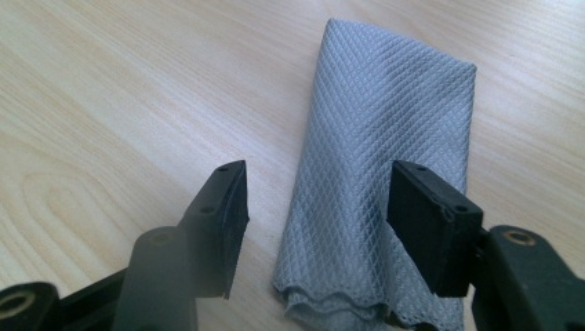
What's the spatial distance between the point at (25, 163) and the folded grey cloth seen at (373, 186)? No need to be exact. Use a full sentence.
Measured in 3D, the distance from the point at (25, 163) to the folded grey cloth seen at (373, 186) is 15 centimetres.
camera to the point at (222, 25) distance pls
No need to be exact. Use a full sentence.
The camera's distance to the point at (222, 25) comes out to 17 centimetres.
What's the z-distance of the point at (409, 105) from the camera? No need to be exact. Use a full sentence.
The camera sees the point at (409, 105) at a depth of 13 centimetres.
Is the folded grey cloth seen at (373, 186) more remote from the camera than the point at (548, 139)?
No
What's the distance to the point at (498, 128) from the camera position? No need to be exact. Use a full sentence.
The camera is separated from the point at (498, 128) by 15 centimetres.
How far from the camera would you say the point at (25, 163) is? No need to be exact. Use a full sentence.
Relative to the camera, the point at (25, 163) sits at a depth of 13 centimetres.
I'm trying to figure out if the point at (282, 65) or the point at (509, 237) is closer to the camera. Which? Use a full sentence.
The nearer to the camera, of the point at (282, 65) and the point at (509, 237), is the point at (509, 237).
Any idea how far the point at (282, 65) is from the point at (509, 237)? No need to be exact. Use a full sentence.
The point at (282, 65) and the point at (509, 237) are 13 centimetres apart.
